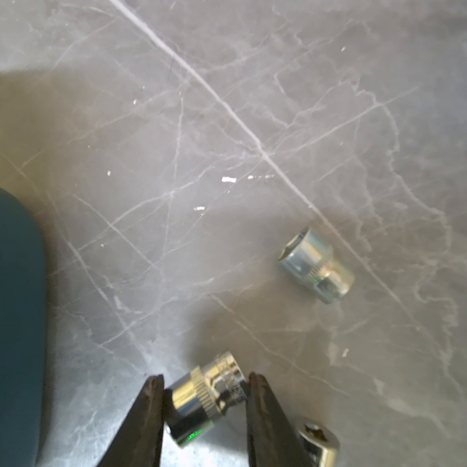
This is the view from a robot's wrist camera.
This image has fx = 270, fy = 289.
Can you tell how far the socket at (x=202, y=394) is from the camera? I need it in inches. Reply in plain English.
Measured from the camera, the socket at (x=202, y=394) is 3.4 inches away.
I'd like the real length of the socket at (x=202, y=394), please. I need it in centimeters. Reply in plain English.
The length of the socket at (x=202, y=394) is about 2.9 centimeters.
